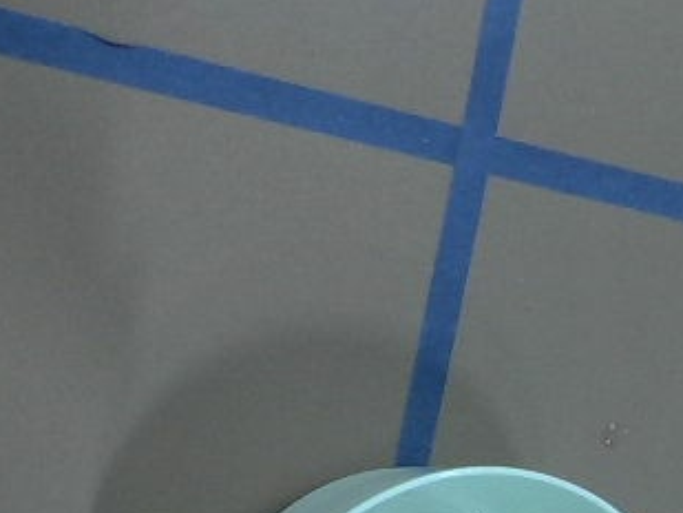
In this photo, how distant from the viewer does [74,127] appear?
0.749 ft

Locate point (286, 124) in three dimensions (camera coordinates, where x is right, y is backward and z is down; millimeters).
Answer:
(-13, -247, -31)

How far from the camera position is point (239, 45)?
24.2cm

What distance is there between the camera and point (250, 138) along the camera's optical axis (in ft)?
0.800

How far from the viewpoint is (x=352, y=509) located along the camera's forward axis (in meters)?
0.209

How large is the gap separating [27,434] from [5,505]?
0.056 feet

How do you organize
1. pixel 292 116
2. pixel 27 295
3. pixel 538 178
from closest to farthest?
pixel 27 295, pixel 292 116, pixel 538 178

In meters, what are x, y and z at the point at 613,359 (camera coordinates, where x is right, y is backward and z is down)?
(0.073, -0.286, 0.028)

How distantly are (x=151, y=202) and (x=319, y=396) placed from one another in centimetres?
6.4

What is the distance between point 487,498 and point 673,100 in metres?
0.119

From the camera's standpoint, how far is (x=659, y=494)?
11.57 inches

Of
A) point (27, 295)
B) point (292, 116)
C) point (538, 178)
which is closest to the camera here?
point (27, 295)

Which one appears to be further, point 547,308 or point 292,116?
point 547,308

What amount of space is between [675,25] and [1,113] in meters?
0.177

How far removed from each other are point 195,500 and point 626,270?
13.1 centimetres

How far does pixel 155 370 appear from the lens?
0.238 m

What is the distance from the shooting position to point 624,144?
283 millimetres

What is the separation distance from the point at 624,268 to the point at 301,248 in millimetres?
92

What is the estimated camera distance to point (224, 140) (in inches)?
9.51

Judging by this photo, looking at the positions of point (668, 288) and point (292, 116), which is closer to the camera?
point (292, 116)

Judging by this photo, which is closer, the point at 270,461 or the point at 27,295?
the point at 27,295

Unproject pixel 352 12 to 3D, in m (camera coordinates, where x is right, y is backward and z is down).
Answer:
(0.002, -0.252, -0.059)

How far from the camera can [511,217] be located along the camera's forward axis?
0.891ft
